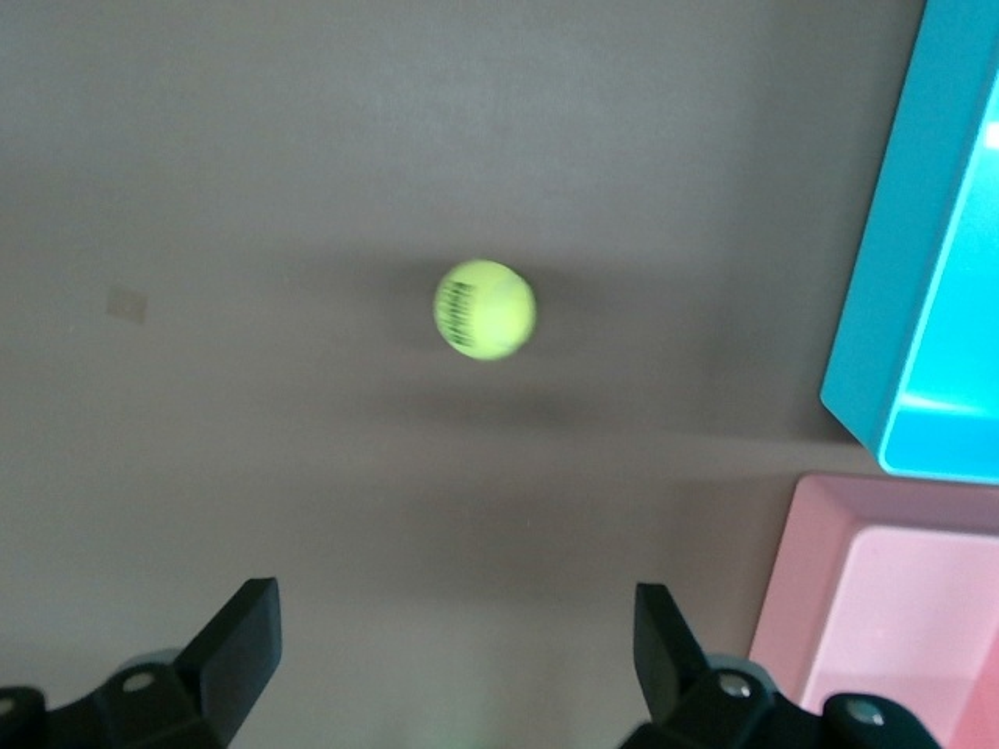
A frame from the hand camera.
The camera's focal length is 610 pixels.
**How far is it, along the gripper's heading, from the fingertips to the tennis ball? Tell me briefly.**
Estimated 23.6 centimeters.

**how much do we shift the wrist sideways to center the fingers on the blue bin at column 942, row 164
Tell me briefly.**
About 27.5 centimeters to the right, I think.

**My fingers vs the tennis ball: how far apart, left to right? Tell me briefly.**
0.1 centimeters to the right, roughly.

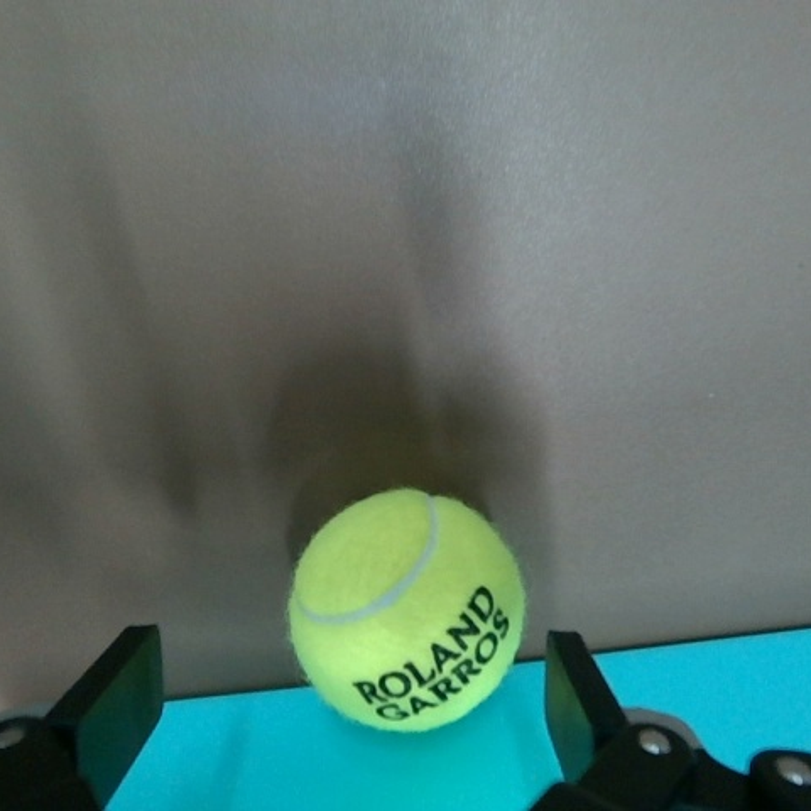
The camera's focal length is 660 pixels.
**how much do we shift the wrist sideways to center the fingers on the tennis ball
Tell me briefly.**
About 1.2 centimeters to the right, I think.

